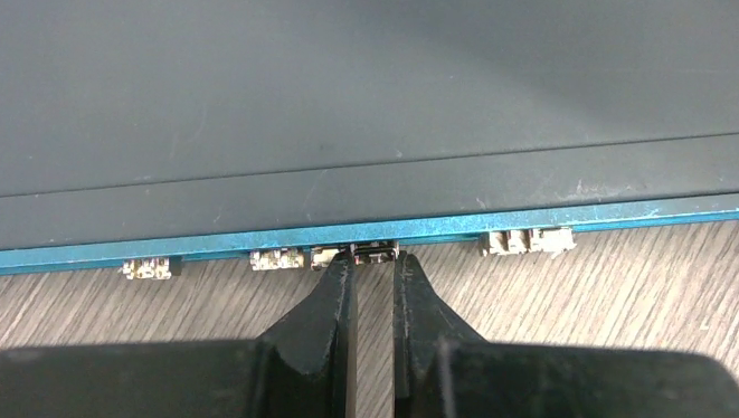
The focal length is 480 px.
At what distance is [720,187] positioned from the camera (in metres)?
0.123

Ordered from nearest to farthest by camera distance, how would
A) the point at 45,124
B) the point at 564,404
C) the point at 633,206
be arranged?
the point at 564,404, the point at 633,206, the point at 45,124

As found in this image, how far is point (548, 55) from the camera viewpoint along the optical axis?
134mm

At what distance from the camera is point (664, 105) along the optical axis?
12.8 centimetres

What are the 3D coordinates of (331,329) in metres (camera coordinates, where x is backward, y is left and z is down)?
(-0.087, 0.007, 0.022)

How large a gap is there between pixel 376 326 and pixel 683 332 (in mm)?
103

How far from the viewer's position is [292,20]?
0.143 metres

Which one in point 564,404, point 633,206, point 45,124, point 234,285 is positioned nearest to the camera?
point 564,404

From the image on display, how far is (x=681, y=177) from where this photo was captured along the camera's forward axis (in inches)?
4.88

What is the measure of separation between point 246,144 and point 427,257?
2.86 inches

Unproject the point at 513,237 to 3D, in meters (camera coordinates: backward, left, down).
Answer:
(-0.134, -0.040, 0.008)

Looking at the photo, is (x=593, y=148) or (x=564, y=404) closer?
(x=564, y=404)

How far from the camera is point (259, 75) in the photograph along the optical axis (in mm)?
141

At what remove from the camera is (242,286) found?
0.174m

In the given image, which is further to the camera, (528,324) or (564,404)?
(528,324)

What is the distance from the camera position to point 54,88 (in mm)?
147

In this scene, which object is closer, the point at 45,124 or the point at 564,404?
the point at 564,404

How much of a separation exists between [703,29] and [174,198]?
156mm

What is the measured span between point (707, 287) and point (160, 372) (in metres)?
0.180

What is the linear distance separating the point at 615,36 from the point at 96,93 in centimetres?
15.2

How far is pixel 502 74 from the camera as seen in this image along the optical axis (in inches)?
5.29

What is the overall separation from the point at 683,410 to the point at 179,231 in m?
0.128

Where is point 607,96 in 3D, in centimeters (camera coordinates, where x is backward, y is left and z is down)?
(-13.0, -6.5, -3.1)
